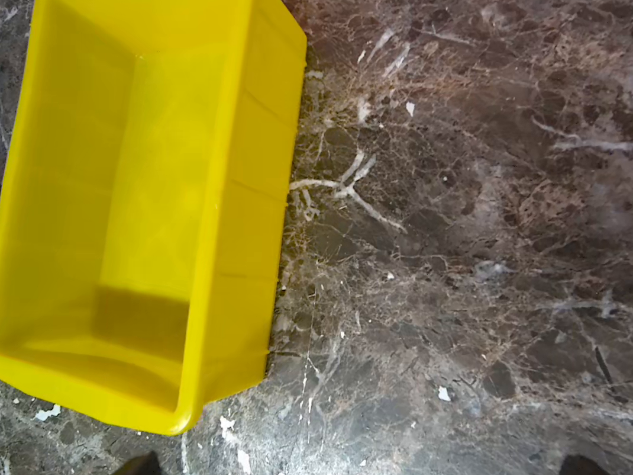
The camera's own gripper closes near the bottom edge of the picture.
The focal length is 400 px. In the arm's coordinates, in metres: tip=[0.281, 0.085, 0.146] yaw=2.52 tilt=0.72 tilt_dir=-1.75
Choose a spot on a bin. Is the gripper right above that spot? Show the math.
Bin: at (266, 128)
Spot straight below the gripper: (442, 385)
Gap right in the picture ≈ -0.087 m
Gap up in the picture ≈ 0.131 m
Picture right, in the arm's axes = (cos(yaw), sin(yaw)) = (cos(2.52), sin(2.52)) = (-0.813, 0.582)
Picture up, in the arm's axes = (-sin(yaw), cos(yaw)) = (-0.582, -0.813)
Move = gap right * picture right + gap up * picture up = -0.087 * (-0.813, 0.582) + 0.131 * (-0.582, -0.813) = (-0.006, -0.157) m
Target = tip + move = (0.281, 0.085) + (-0.006, -0.157) = (0.275, -0.072) m
Length of the move = sqrt((-0.006)^2 + (-0.157)^2) = 0.157 m
Lined up (within 0.02 m)? 0.157 >= 0.02, so no
